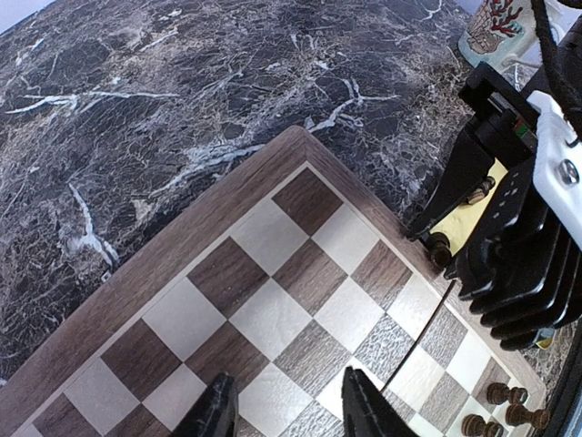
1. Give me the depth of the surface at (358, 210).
About 17.7 cm.
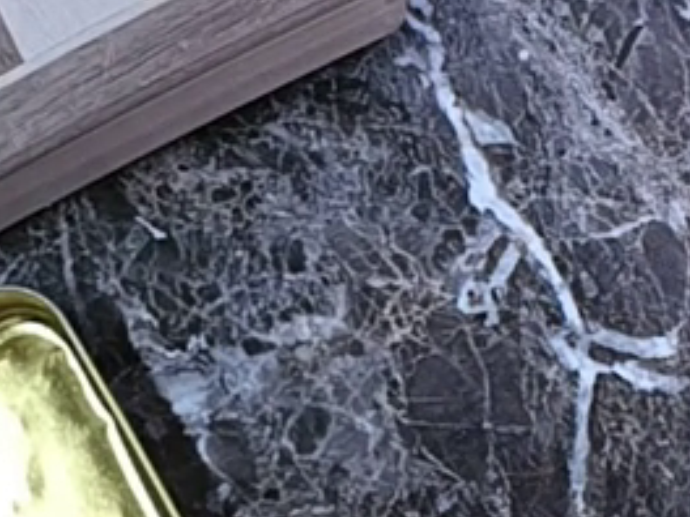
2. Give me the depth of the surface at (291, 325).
About 19.9 cm.
